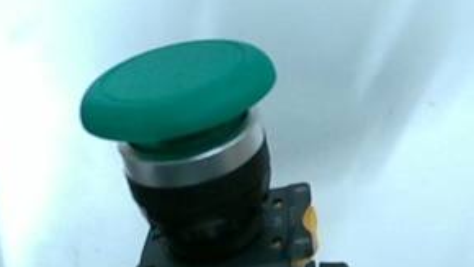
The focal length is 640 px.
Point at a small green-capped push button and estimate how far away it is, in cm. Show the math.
Position in the image: (177, 90)
Opposite edges: (82, 122), (270, 61)
Apparent size = √((270 − 82)² + (122 − 61)²) = 198 px
Real size ≈ 4.0 cm
Distance from the camera = focal length × real size ÷ apparent size = 640 × 4.0 ÷ 198 = 12.9 cm
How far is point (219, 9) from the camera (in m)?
0.236
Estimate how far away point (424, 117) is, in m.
0.262
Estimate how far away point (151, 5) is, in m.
0.234
